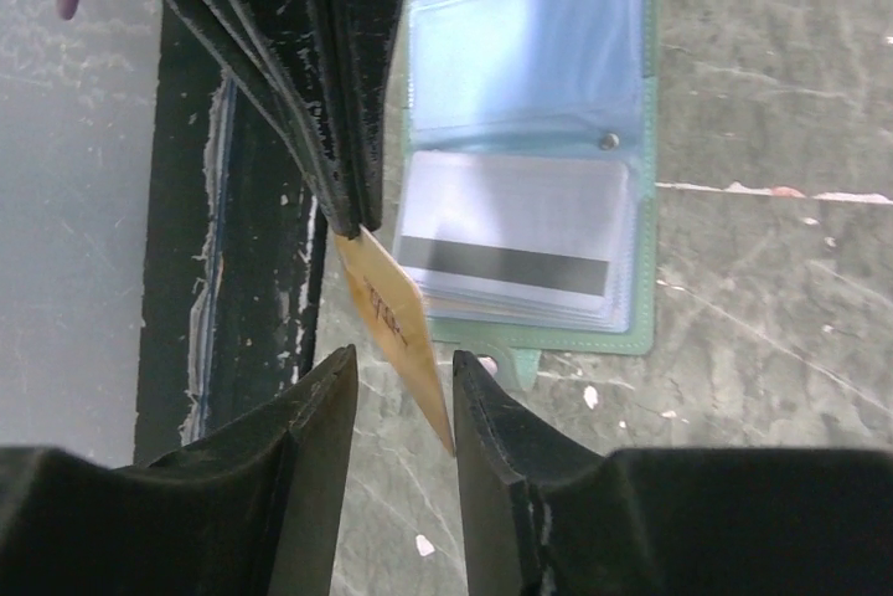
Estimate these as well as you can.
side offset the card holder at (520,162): 4.3 cm right.
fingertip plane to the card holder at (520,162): 9.4 cm.
